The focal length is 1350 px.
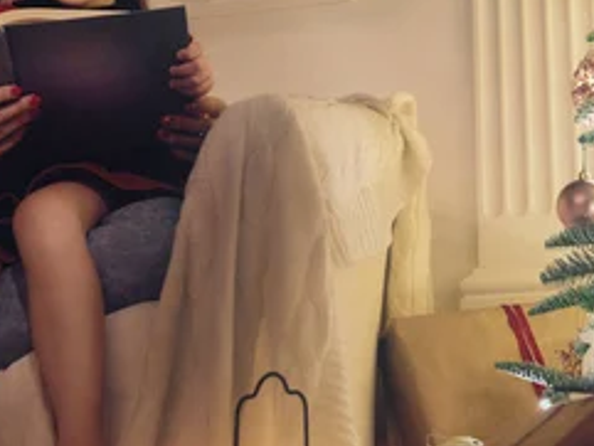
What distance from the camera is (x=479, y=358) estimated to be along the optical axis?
179 centimetres

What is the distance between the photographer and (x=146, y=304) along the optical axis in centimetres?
142

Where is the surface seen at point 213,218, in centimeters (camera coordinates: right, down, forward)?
(-9, -1, 139)

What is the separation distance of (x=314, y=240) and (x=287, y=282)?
0.05m

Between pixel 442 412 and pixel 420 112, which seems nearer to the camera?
pixel 442 412

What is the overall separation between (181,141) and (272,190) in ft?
0.68

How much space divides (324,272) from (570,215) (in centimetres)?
26

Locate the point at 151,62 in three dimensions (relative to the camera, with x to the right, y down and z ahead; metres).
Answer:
(-0.16, -0.17, 1.46)

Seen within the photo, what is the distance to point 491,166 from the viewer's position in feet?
7.65

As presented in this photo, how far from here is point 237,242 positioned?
1.40m

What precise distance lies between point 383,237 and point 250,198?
28 cm

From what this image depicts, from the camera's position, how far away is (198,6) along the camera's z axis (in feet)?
8.54

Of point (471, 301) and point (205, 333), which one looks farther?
point (471, 301)

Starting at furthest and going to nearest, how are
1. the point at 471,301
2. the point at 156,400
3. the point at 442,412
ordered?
the point at 471,301
the point at 442,412
the point at 156,400

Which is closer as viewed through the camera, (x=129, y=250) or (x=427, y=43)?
(x=129, y=250)

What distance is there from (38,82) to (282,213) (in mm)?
311

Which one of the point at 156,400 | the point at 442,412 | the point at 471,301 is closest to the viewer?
the point at 156,400

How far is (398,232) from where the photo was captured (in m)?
1.80

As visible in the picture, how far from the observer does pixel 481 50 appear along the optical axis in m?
2.37

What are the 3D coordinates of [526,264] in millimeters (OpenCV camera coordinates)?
(378, 68, 2257)

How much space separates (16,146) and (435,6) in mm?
1131

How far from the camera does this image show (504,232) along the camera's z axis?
7.49ft

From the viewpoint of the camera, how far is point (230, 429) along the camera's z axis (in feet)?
4.42
